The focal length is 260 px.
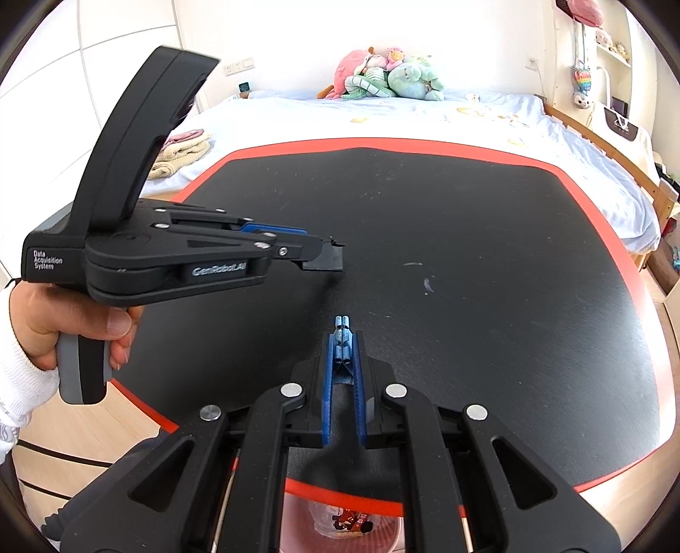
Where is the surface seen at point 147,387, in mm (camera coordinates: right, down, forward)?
(-162, 94, 160)

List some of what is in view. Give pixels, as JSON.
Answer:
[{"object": "pink bin", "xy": [353, 525]}]

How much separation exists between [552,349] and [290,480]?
20.0 cm

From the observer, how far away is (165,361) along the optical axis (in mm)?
178

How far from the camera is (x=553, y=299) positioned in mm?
170

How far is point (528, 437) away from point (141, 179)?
246 millimetres

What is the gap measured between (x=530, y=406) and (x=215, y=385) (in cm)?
21.9

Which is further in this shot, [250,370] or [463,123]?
[463,123]

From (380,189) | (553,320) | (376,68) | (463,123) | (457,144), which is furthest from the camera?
(376,68)

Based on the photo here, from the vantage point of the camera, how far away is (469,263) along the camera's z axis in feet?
0.693

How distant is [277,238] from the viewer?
150 millimetres

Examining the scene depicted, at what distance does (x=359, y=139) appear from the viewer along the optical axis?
45.1 centimetres

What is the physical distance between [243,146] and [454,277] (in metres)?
0.810

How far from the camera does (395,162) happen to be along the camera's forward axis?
36.4 cm

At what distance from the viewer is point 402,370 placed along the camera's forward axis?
0.158 meters

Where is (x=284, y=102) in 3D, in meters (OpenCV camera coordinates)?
(-0.284, -0.881, 1.095)

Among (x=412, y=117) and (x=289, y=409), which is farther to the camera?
(x=412, y=117)

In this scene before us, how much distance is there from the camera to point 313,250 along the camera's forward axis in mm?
176
